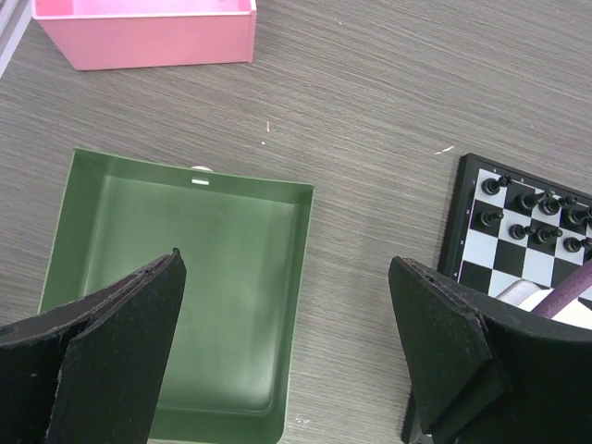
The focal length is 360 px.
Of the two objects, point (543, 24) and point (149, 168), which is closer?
point (149, 168)

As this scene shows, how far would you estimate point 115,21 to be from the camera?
28.1 centimetres

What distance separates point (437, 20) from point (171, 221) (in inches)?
14.13

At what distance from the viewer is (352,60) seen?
1.249 ft

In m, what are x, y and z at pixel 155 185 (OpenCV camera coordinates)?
(-0.128, -0.035, 0.330)

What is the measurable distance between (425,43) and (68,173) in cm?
37.4

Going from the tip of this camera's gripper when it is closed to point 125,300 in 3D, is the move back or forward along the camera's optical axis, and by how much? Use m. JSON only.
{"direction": "back", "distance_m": 0.052}

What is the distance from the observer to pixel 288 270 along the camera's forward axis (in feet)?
1.099

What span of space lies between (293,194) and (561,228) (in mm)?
279

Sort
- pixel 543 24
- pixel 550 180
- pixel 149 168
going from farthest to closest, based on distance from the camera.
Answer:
pixel 543 24 > pixel 550 180 > pixel 149 168

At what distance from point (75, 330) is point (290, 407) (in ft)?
0.921

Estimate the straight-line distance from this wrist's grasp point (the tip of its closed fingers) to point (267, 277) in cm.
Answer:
18.6

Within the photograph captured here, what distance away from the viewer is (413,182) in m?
0.368

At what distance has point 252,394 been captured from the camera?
1.026ft

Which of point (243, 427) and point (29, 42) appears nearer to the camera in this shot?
point (243, 427)

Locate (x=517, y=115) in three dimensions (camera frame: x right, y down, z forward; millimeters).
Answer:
(245, -121, 399)

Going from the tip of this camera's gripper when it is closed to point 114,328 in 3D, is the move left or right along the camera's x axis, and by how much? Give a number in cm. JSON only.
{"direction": "left", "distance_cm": 4.2}

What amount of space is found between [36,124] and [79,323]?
32.9 centimetres

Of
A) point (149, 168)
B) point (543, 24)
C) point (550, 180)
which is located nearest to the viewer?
point (149, 168)

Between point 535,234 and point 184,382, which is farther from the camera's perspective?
point 535,234

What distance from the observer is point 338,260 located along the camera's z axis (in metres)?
0.344

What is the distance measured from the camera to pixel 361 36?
38.6 cm

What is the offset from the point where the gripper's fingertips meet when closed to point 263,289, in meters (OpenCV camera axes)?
(-0.027, 0.041, 0.180)

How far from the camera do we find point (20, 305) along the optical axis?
30.0 cm

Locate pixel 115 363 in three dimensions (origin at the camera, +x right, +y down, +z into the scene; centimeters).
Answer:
(-4.6, 3.5, 9.1)

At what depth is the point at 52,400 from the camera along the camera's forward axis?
2.64 inches

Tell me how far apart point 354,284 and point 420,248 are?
3.01 inches
